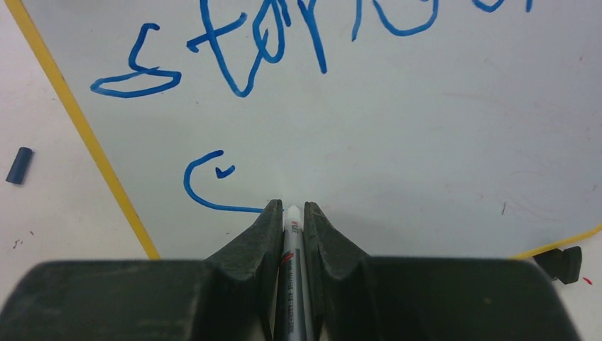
The camera's distance to the marker at (291, 280) comes out to 4 inches.
Measured from the camera, the closer of the spot at (157, 236) and the spot at (116, 295) is the spot at (116, 295).
The depth of the spot at (358, 53) is 7 inches.
